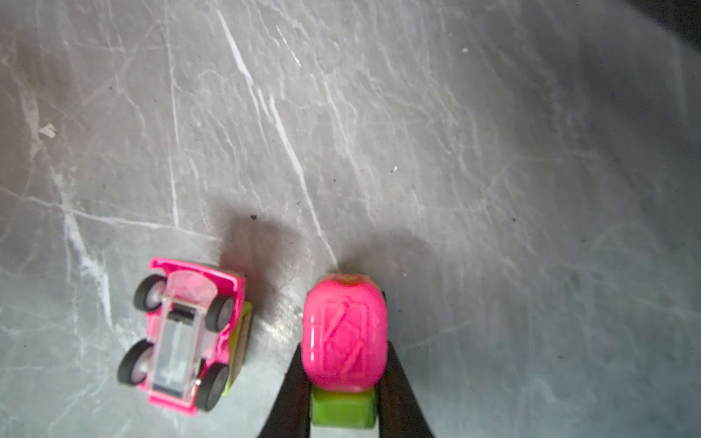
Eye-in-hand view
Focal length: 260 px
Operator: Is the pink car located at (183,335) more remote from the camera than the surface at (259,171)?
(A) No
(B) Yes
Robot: A
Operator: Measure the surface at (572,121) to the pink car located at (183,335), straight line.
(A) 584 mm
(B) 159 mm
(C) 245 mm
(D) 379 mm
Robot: B
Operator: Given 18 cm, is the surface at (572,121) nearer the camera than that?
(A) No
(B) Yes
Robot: B
